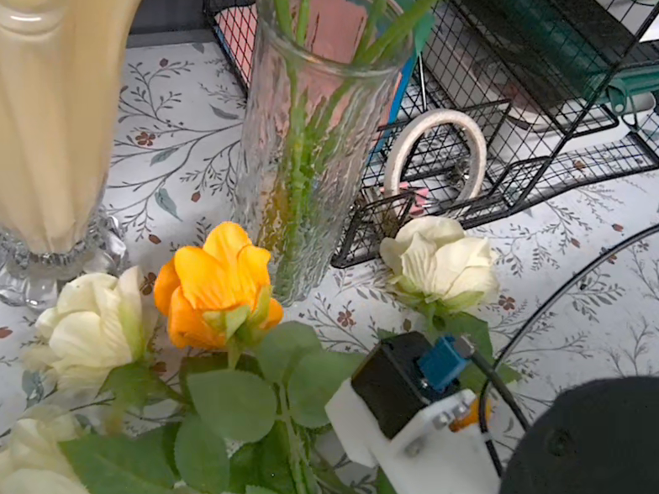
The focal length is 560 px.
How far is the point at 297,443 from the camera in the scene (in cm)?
32.4

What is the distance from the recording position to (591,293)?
48.1cm

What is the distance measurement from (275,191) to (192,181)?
0.146 m

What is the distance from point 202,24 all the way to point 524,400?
0.438 m

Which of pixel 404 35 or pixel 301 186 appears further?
pixel 301 186

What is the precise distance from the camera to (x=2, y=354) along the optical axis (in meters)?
0.334

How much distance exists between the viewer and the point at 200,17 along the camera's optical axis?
0.565 metres

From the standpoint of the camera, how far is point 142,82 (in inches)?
19.55

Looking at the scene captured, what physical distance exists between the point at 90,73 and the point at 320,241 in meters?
0.165

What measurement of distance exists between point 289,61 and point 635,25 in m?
0.300

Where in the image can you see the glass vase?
(318,133)

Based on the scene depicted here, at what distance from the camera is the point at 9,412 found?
0.316 m

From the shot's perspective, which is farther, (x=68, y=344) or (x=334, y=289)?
(x=334, y=289)

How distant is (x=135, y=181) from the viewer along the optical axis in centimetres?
43.4

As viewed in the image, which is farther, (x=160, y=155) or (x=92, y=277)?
(x=160, y=155)

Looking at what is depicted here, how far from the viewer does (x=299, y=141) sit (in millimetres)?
295

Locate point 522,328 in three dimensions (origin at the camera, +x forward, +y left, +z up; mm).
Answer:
(437, -147, -59)

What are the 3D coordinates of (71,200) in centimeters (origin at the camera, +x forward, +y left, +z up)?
(30.5, 14.1, 2.3)
